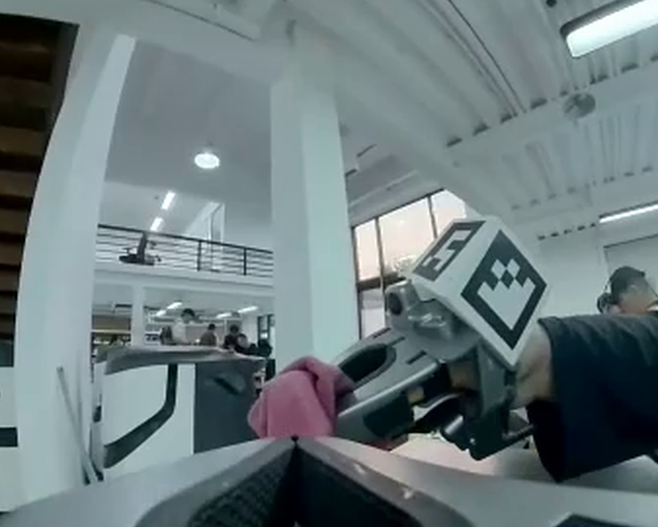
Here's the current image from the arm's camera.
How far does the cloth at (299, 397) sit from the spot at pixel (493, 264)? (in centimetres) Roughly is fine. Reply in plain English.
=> Somewhere around 14 centimetres.
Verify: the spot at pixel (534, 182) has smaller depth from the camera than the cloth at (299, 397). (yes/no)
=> No.
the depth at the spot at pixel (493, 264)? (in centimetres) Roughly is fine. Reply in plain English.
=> The spot at pixel (493, 264) sits about 17 centimetres away.
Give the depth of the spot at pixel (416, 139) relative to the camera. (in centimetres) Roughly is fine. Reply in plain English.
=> The spot at pixel (416, 139) sits about 207 centimetres away.
